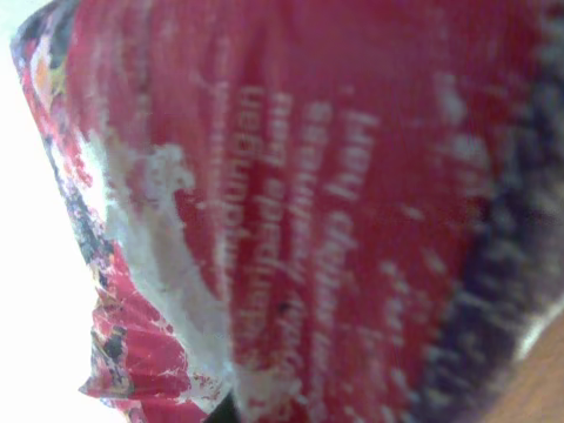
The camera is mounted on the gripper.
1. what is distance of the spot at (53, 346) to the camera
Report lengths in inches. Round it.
Estimated at 15 inches.
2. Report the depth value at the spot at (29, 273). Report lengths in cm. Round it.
I'd estimate 34 centimeters.
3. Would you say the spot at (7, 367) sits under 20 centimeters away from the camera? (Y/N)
N
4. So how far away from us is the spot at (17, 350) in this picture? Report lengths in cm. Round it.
That's 36 centimeters.
